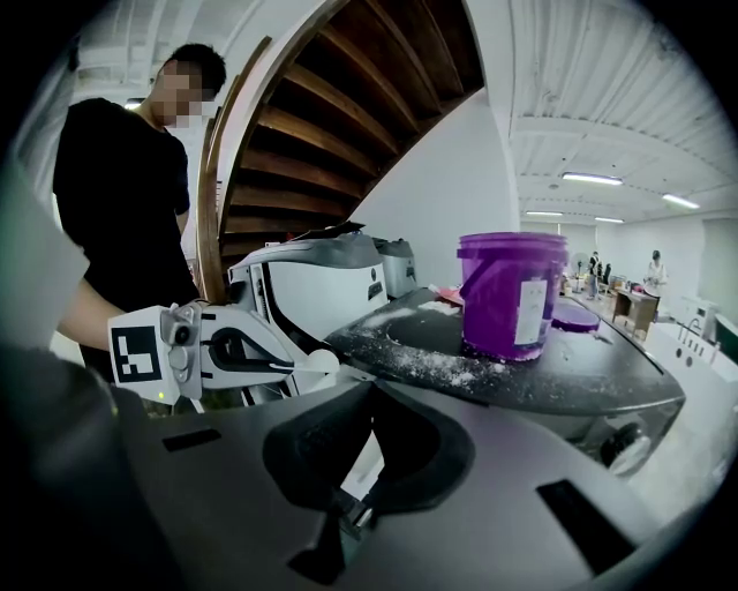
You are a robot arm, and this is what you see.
which one closer to camera, point (298, 209) or point (469, 257)? Answer in a sentence.
Point (469, 257) is nearer the lens.
Nearer to camera: the bucket at (511, 293), or point (459, 206)? Answer in a sentence.
The bucket at (511, 293) is in front.
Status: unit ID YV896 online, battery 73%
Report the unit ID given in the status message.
The unit ID is YV896.
Would you say point (520, 182) or point (394, 158) is farther from the camera? Answer in a sentence.
The farther one is point (520, 182).
Distance between the bucket at (511, 293) and point (459, 206) please
Tell me briefly.
About 4.8 feet, straight-line.
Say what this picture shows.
It shows a wide-angle view from a gripper of a purple bucket on a powder-strewn dark surface, with a person in black and a wooden staircase to the left.
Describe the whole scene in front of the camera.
A purple bucket stands on a dark surface scattered with white powder, next to some grey and white equipment. On the left, a person in a black top stands near a hand-held gripper with a black-and-white square marker, with a curved wooden staircase behind. On the right, a bright white room stretches back, with more people and tables in the distance.
